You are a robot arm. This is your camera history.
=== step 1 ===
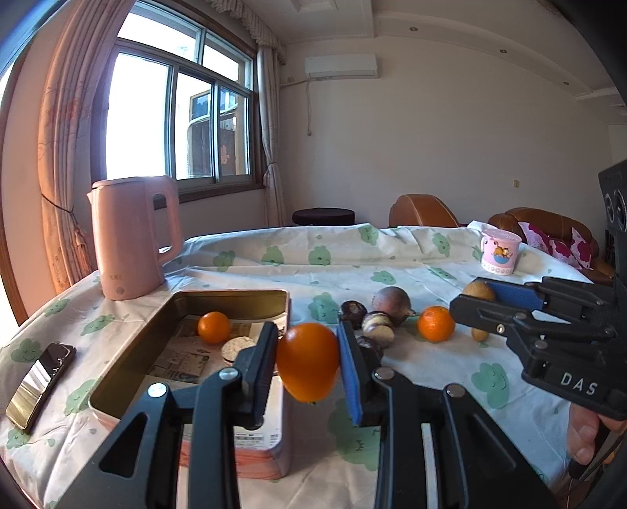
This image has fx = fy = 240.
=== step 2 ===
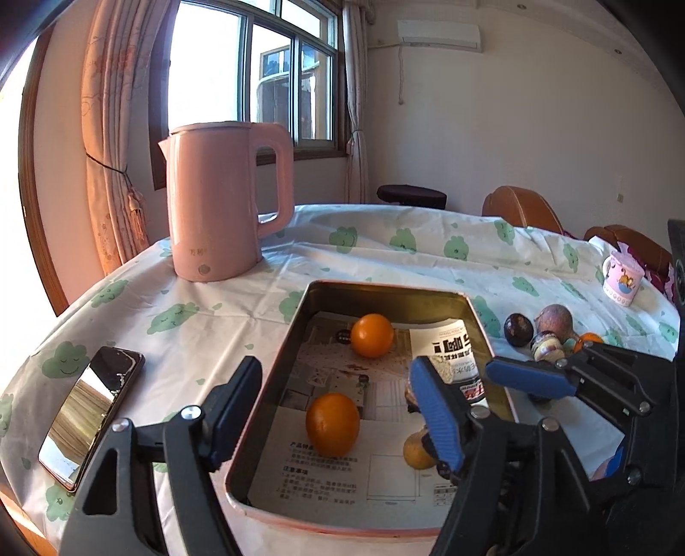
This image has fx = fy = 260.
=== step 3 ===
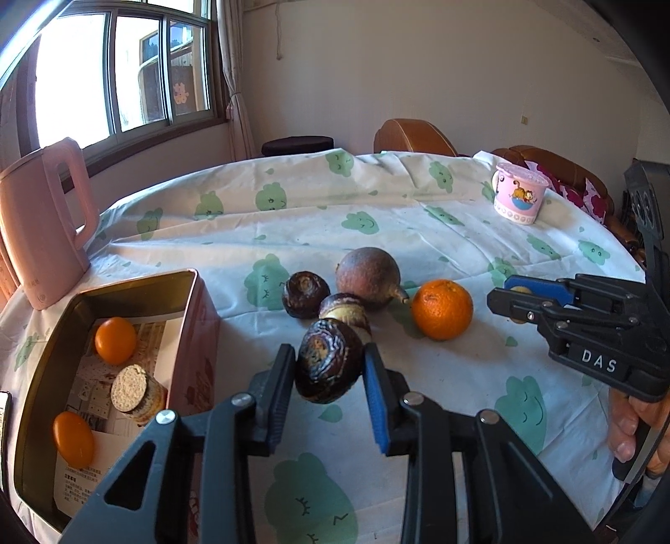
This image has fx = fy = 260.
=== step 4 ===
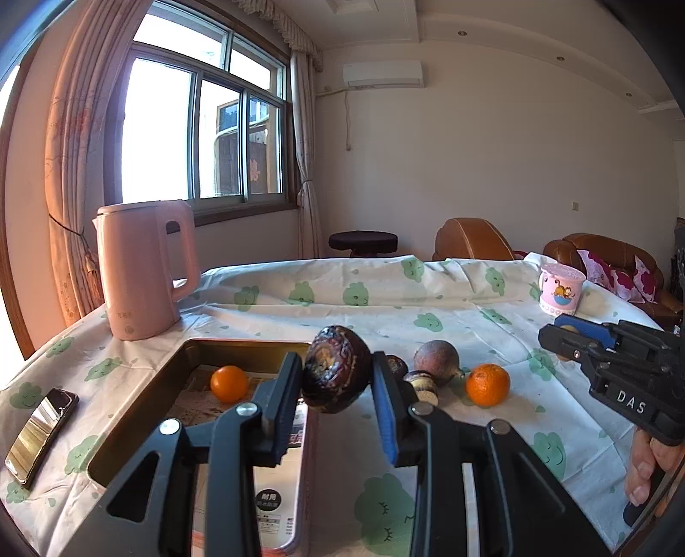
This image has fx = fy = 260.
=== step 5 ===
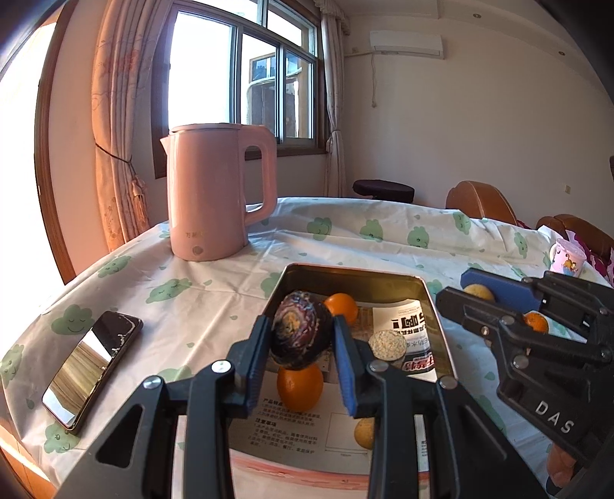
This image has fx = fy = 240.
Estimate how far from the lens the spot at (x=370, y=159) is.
2308 mm
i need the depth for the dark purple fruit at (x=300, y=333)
105 mm
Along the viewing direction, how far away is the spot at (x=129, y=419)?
46 mm
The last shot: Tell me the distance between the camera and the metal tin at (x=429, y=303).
195 mm
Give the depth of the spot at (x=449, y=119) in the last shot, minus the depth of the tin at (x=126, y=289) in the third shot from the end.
1539 mm
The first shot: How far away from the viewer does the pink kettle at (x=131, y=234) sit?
332 mm
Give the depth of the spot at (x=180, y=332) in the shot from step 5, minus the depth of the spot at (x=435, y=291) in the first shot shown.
-132 mm
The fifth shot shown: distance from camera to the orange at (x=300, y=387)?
141 mm
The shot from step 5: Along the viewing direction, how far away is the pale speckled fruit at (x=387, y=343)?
170 mm
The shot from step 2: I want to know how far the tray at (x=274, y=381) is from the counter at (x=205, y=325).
137 mm
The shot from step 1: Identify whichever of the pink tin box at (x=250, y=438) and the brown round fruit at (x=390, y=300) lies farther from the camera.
The brown round fruit
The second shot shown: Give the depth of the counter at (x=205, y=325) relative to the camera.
250 mm
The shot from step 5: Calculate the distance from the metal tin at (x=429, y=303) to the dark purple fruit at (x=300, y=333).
151 mm
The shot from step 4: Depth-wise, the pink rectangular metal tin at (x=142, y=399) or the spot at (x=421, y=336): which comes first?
The pink rectangular metal tin at (x=142, y=399)
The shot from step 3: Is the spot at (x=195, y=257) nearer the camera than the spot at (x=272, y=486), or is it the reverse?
The spot at (x=272, y=486)
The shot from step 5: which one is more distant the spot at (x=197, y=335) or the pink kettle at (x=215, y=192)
The pink kettle at (x=215, y=192)
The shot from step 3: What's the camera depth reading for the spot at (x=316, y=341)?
116 mm
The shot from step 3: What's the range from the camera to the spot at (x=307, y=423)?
131 mm
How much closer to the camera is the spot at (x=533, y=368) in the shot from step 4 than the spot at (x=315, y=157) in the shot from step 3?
121 mm
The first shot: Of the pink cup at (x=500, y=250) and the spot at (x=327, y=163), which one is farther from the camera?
The spot at (x=327, y=163)
